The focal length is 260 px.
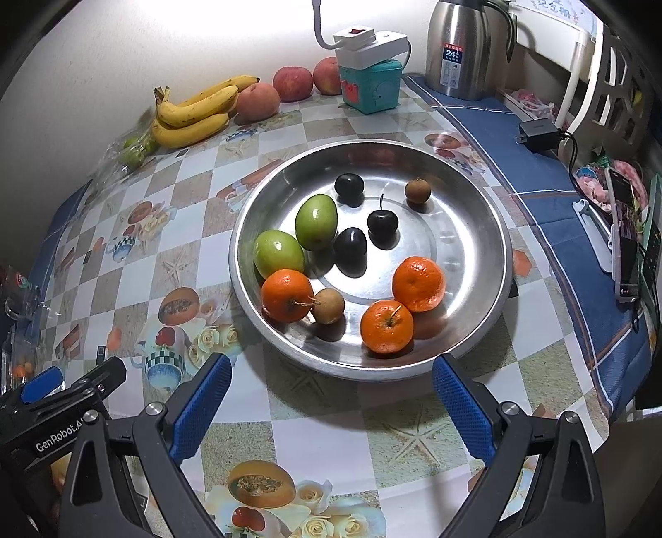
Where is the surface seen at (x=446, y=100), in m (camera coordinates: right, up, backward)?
(0.216, 0.341, -0.342)

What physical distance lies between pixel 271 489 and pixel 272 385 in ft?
0.272

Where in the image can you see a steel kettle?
(459, 46)

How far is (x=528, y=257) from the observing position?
195 mm

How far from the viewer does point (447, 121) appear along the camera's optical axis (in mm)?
300

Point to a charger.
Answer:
(538,135)

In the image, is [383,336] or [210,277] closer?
[383,336]

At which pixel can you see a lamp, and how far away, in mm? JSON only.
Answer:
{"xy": [370, 85], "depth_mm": 274}

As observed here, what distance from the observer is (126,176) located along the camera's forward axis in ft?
1.162

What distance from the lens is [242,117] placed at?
36.8 cm

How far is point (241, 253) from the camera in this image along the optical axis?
19.6cm

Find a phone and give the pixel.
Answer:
[627, 236]

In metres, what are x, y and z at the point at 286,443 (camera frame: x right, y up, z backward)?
(-0.031, -0.114, -0.155)

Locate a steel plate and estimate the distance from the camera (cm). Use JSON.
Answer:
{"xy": [476, 199], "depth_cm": 20.0}

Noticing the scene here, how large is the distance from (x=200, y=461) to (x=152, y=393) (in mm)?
78

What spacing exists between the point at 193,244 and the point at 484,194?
30.1 cm

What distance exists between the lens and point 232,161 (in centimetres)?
30.0

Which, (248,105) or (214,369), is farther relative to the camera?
(248,105)

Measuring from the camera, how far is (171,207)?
11.03 inches

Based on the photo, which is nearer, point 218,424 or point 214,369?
point 214,369

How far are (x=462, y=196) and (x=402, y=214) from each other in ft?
0.212

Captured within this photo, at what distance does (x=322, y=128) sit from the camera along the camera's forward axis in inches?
12.17
